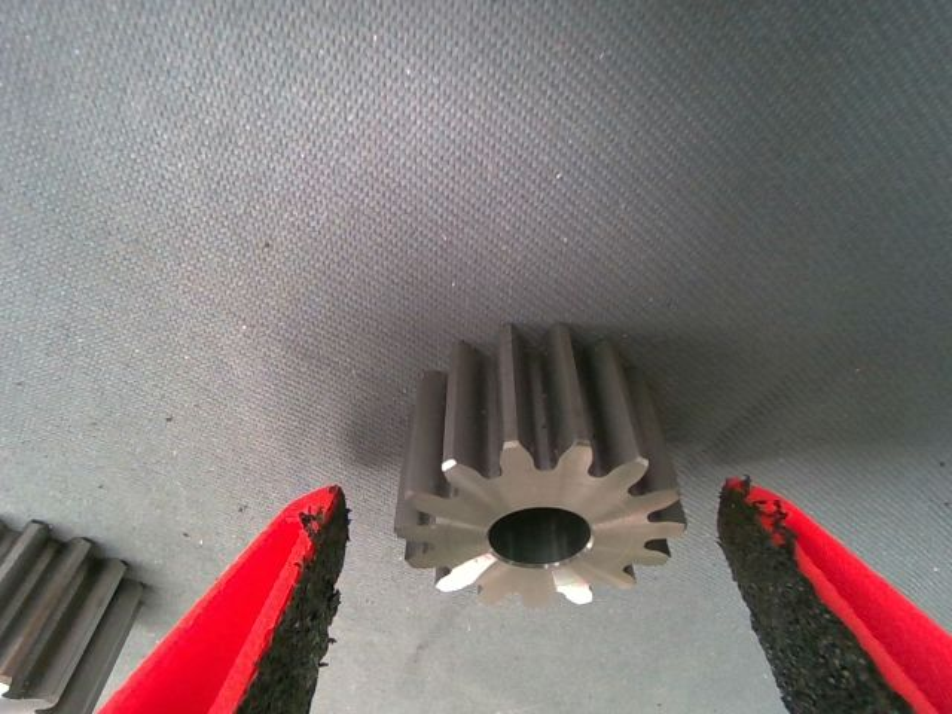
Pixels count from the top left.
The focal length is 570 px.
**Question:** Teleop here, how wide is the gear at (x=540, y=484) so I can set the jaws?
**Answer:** 1.5 inches

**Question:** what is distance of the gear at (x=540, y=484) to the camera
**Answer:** 2.9 inches

